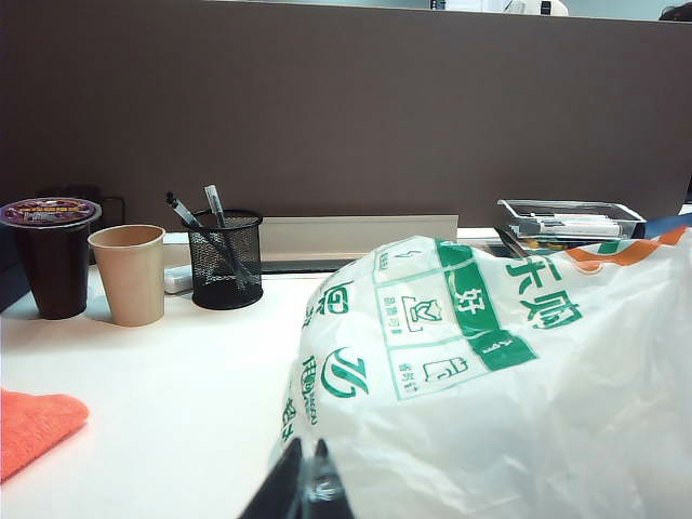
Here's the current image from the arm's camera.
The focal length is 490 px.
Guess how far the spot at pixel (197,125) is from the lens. ~70.7 cm.
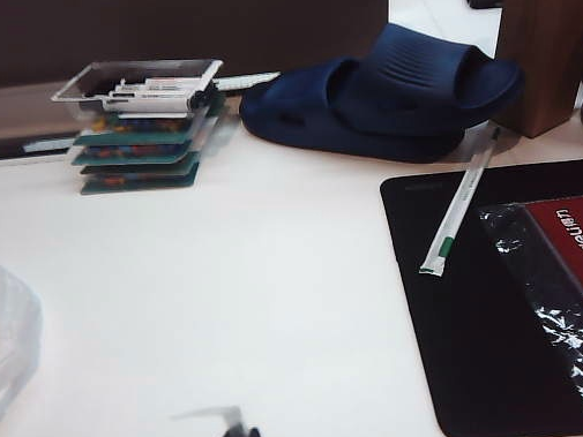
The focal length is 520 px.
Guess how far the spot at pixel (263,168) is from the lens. ~59.2 cm.
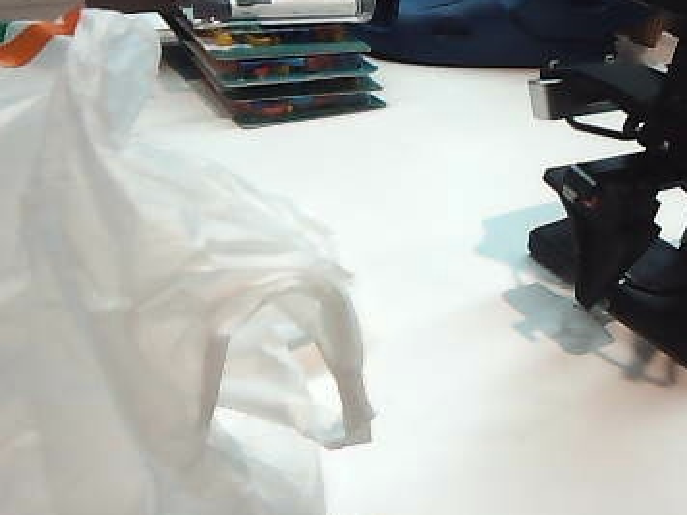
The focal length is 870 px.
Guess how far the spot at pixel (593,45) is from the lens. ~82.2 cm.
